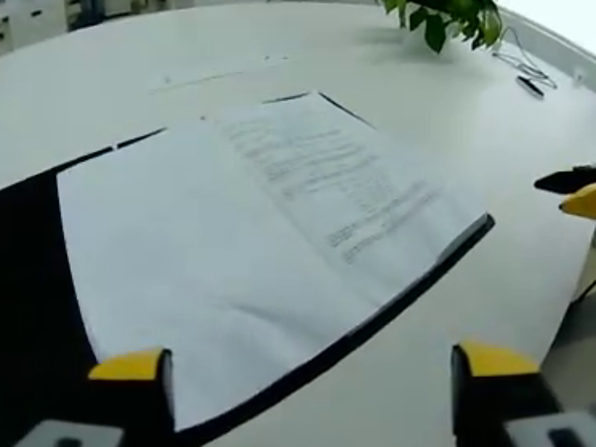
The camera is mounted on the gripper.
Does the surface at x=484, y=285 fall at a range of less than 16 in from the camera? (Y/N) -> Y
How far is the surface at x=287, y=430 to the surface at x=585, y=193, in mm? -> My estimate is 275 mm.
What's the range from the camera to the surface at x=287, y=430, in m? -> Looks like 0.178 m.
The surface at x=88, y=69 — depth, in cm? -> It's 50.4 cm away.
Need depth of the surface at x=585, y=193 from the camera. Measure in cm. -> The camera is 19.4 cm from the surface at x=585, y=193.
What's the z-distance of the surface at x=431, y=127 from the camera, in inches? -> It's about 18.2 in away.
